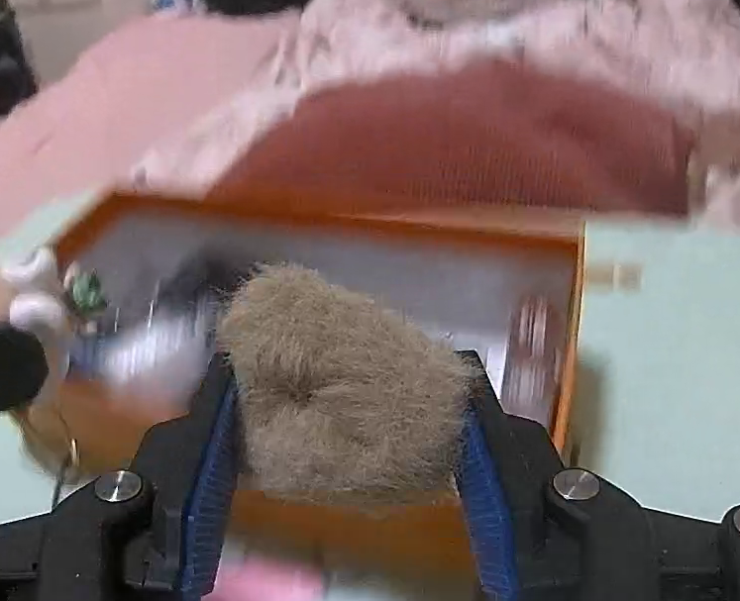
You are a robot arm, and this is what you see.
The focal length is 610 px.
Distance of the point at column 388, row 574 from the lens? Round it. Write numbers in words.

Eight inches

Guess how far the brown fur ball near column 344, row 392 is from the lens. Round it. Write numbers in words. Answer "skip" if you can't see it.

Four inches

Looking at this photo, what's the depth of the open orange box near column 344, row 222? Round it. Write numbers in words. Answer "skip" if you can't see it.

Eleven inches

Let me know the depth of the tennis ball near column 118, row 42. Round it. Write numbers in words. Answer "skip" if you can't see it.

skip

